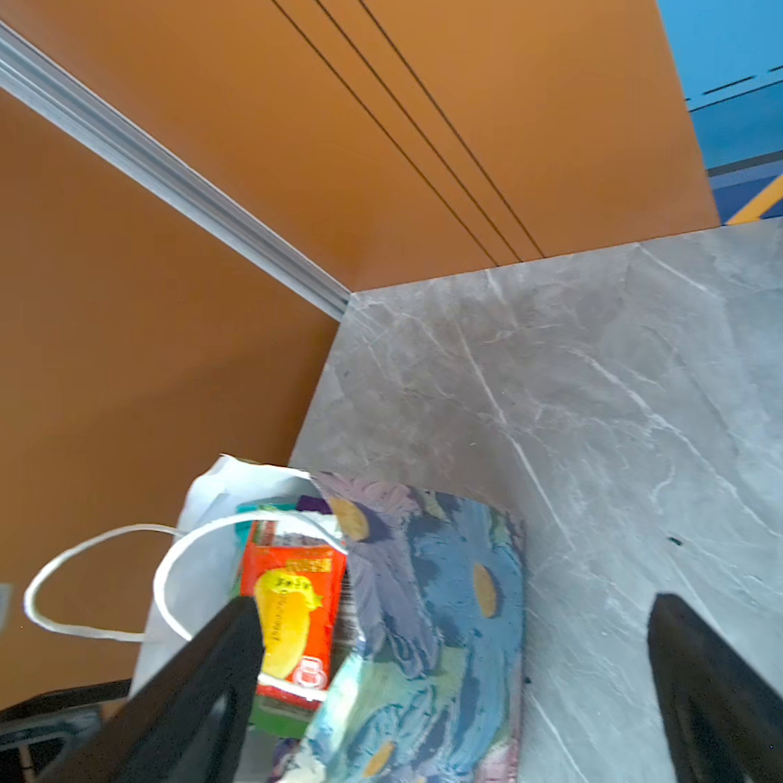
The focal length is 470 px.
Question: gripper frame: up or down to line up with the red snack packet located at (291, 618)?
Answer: Move down.

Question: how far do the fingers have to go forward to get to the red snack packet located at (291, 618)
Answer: Something like 13.4 centimeters.

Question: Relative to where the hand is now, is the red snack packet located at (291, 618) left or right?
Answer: Left!

